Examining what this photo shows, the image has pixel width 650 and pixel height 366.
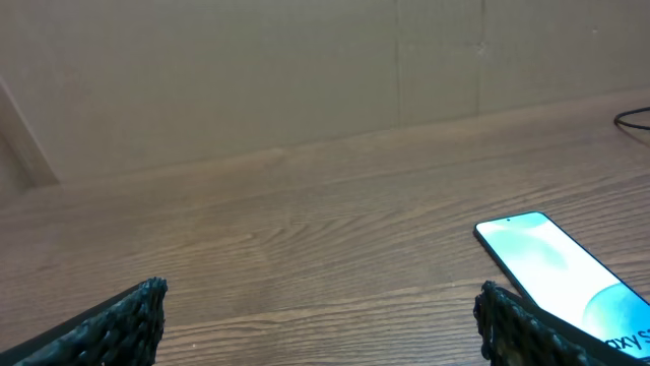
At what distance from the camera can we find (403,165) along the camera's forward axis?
49.2 centimetres

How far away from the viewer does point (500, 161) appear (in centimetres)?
46.0

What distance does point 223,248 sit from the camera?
385 millimetres

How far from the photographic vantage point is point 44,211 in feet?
1.755

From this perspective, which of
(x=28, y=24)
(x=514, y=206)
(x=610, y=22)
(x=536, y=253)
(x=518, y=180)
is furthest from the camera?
(x=610, y=22)

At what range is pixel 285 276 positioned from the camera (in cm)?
33.4

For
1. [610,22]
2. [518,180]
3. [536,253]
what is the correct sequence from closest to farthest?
[536,253] < [518,180] < [610,22]

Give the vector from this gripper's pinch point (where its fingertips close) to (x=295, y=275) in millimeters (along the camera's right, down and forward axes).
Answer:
(-30, 58, 238)

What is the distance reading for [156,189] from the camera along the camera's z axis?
542 millimetres

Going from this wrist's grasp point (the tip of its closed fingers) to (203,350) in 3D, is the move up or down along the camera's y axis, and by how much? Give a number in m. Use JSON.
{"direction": "down", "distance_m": 0.106}

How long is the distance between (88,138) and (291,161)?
37.6cm

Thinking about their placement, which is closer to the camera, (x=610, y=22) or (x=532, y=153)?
(x=532, y=153)

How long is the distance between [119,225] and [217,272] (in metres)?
0.212

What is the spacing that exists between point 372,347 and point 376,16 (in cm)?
48.3

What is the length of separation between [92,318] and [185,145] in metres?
0.587

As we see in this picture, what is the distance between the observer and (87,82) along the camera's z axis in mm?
548

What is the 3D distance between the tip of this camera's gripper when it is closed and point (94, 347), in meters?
0.055

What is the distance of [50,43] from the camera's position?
517 millimetres

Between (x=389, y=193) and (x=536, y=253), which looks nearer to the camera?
(x=536, y=253)

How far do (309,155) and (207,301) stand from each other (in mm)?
310

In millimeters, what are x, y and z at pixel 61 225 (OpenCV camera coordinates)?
(-394, 61, 487)

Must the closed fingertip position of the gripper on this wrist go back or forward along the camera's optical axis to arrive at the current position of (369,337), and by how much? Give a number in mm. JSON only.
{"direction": "forward", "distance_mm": 167}

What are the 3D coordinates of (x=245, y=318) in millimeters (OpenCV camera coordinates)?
(-72, 121, 296)

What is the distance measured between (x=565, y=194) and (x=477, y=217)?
0.110 meters

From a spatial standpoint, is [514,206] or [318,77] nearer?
[514,206]

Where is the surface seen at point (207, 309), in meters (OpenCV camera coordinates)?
(-0.112, 0.119, 0.311)

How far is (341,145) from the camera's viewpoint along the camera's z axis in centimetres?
58.2
